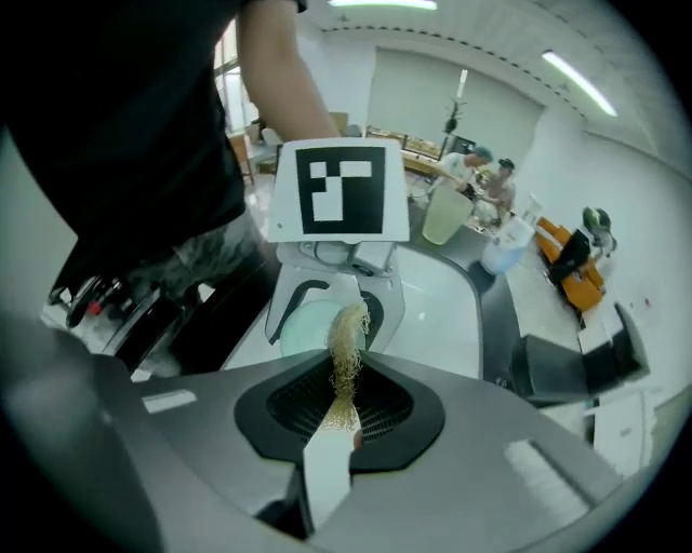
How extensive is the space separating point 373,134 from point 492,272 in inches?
159.13

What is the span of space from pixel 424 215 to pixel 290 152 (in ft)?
1.27

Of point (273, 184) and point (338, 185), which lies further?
point (273, 184)

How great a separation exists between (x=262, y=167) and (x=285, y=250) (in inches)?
121.62

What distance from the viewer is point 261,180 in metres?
2.21

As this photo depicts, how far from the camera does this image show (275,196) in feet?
0.31

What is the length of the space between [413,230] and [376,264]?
274 millimetres

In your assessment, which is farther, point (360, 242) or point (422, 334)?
point (422, 334)

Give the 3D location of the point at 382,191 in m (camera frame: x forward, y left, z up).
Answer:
(0.092, -0.021, 0.047)

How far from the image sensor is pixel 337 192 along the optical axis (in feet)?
0.30

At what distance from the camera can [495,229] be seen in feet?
6.63

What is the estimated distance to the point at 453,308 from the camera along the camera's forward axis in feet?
0.78

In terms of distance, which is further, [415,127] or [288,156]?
[415,127]

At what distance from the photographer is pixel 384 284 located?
14.2 centimetres

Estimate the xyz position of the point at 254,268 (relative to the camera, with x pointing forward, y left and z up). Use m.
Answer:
(0.237, 0.145, 0.002)

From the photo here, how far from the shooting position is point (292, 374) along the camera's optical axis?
0.227ft

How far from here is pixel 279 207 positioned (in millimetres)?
97

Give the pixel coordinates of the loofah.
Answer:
(347,355)
